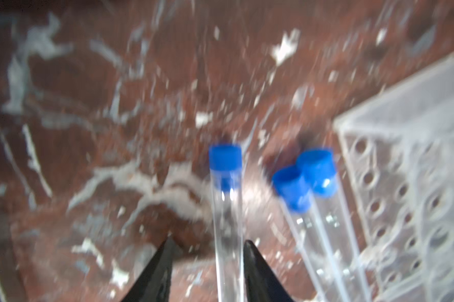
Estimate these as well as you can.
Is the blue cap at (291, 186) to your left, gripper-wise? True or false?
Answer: False
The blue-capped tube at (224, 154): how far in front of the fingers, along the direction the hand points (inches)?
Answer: 0.4 in
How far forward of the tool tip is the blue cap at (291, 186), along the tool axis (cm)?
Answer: 0.6 cm
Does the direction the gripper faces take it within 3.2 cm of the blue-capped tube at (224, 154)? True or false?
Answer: False
